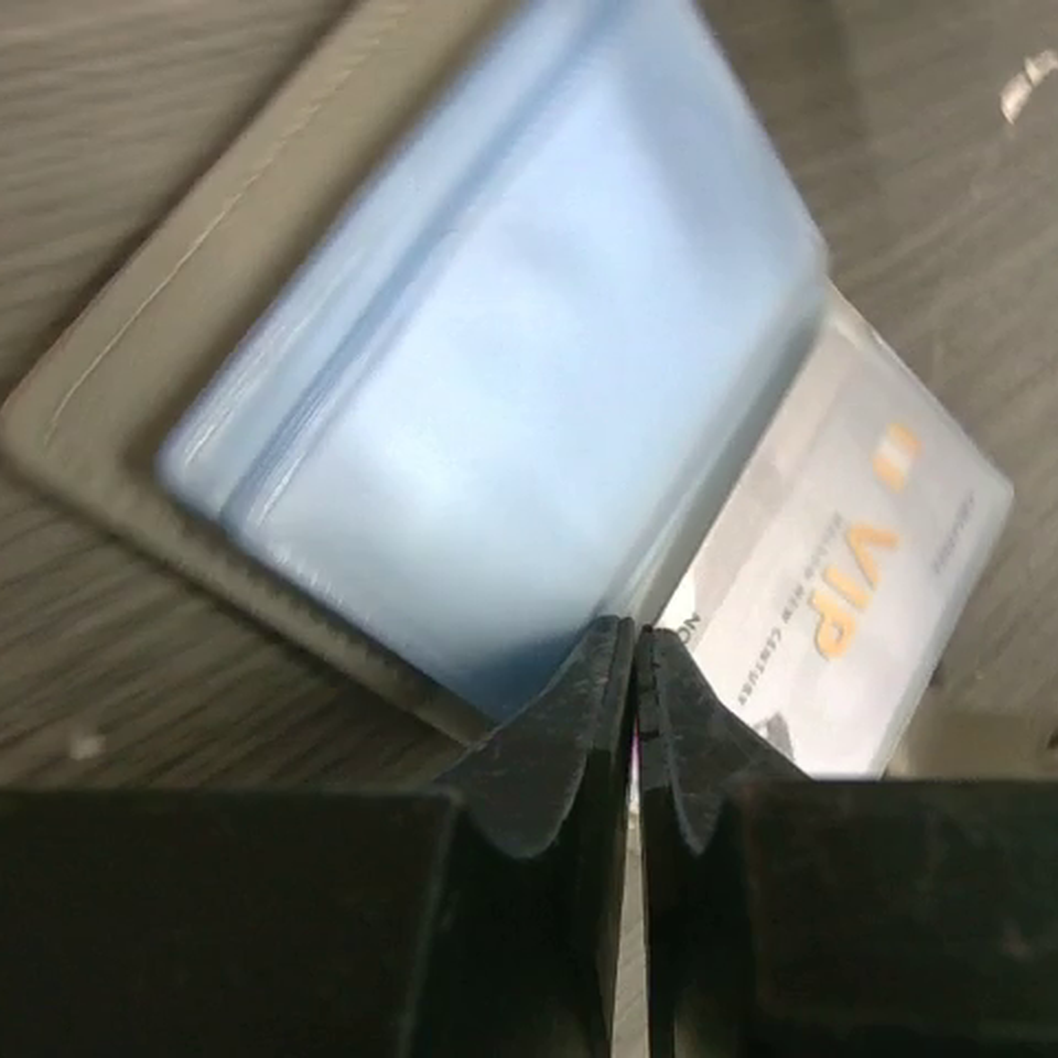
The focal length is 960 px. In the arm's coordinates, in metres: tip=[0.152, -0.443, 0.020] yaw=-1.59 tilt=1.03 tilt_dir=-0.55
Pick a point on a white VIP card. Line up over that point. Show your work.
White VIP card: pixel (827, 583)
Where the gripper would land: (606, 645)
Error right in the picture: about 0.046 m
Error up in the picture: about 0.008 m
Picture right, in the arm's axes = (cos(yaw), sin(yaw)) = (cos(-1.59), sin(-1.59)) = (-0.019, -1.000)
Picture up, in the arm's axes = (-sin(yaw), cos(yaw)) = (1.000, -0.019)
Move = error right * picture right + error up * picture up = 0.046 * (-0.019, -1.000) + 0.008 * (1.000, -0.019) = (0.007, -0.046) m
Goal = tip + move = (0.152, -0.443) + (0.007, -0.046) = (0.159, -0.489) m
Length of the move = sqrt(0.007^2 + (-0.046)^2) = 0.047 m
Already lined up (within 0.02 m)? 0.047 >= 0.02, so no
